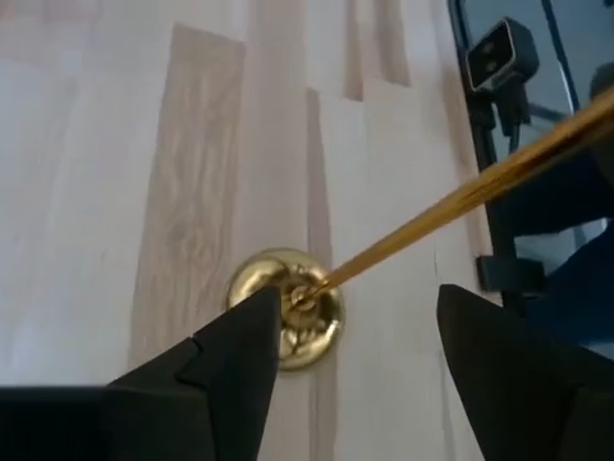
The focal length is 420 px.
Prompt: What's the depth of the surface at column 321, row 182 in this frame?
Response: 11.3 in

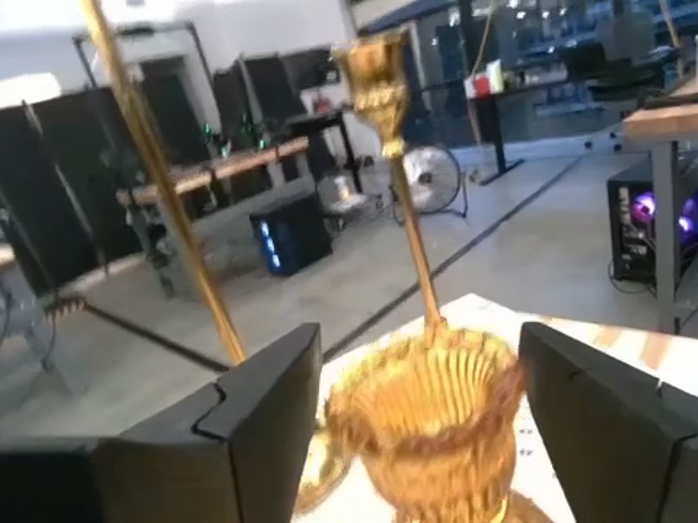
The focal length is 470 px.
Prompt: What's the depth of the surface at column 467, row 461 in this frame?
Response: 4.2 in

